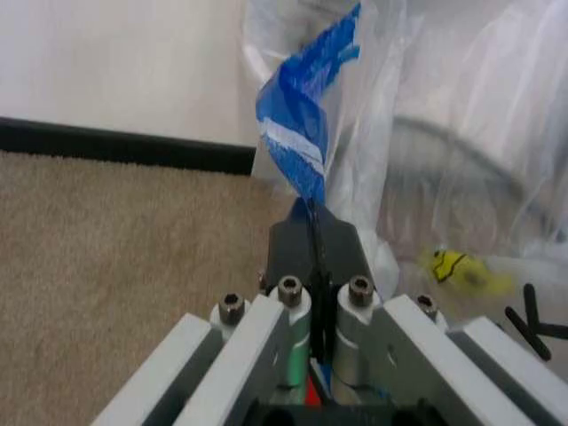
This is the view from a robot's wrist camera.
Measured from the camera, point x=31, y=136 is 457 millimetres away.
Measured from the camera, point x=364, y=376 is 91 millimetres away.
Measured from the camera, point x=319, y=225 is 120 millimetres away.
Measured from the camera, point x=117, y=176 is 494 millimetres away.
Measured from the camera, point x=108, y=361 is 358 millimetres away.
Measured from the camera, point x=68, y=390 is 334 millimetres away.
